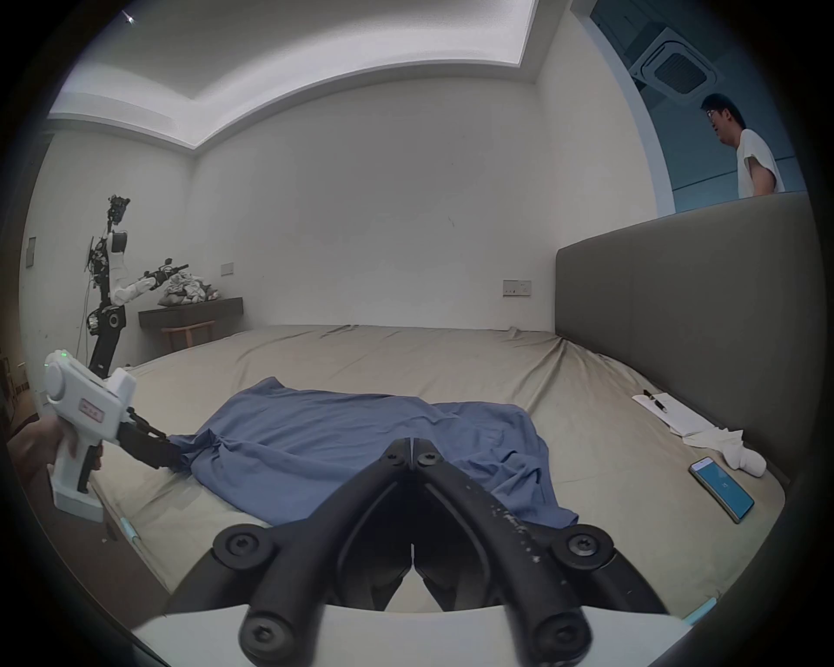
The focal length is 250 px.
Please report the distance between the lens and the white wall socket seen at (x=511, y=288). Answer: around 137.4 centimetres
